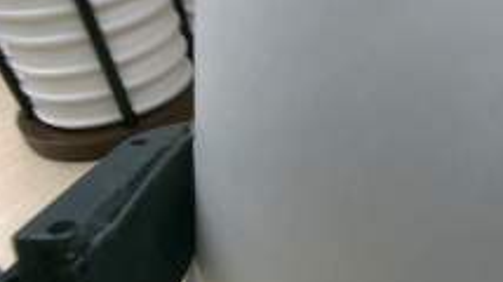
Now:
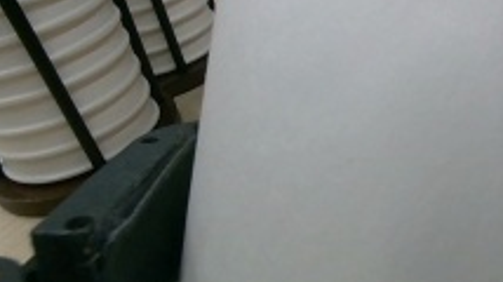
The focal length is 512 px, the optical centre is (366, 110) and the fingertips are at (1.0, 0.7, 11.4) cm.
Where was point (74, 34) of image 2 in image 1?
out of view
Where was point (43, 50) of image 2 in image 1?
out of view
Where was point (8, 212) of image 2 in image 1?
[35, 153]
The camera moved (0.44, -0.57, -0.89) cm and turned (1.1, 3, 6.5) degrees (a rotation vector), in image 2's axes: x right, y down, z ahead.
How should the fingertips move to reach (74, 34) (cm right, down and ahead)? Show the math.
Match in image 1: out of view, so can't triangulate
Depth by eye ≈ 23.7 cm
Right of the camera ≈ -13.7 cm
Down from the camera ≈ -3.6 cm
Offset = (right, down, depth) - fingertips = (-13.7, -3.6, 23.7) - (1.0, 0.7, 11.4) = (-14.7, -4.3, 12.3) cm
Would closing now pinch that exact spot? no
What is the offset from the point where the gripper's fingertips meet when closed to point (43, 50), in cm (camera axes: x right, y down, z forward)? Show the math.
Match in image 1: out of view, so can't triangulate
Depth by eye ≈ 22.3 cm
Right of the camera ≈ -14.2 cm
Down from the camera ≈ -2.7 cm
Offset = (right, down, depth) - fingertips = (-14.2, -2.7, 22.3) - (1.0, 0.7, 11.4) = (-15.2, -3.4, 10.9) cm
Would closing now pinch that exact spot? no
